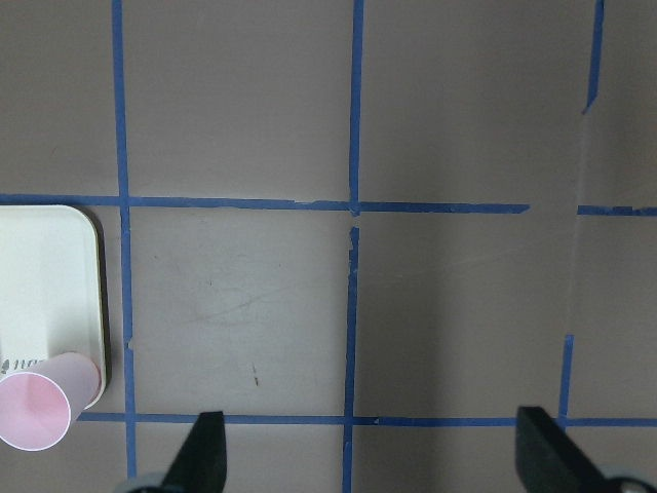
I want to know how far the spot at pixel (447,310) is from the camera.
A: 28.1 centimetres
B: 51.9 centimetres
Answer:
B
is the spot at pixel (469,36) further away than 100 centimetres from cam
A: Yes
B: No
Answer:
B
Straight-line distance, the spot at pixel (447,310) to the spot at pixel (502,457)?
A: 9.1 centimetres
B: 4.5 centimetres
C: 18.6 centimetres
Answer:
C
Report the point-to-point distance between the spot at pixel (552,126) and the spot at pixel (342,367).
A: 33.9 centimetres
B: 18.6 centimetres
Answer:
A
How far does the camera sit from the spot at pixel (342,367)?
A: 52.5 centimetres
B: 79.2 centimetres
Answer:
A
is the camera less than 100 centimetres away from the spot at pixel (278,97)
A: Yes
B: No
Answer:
A
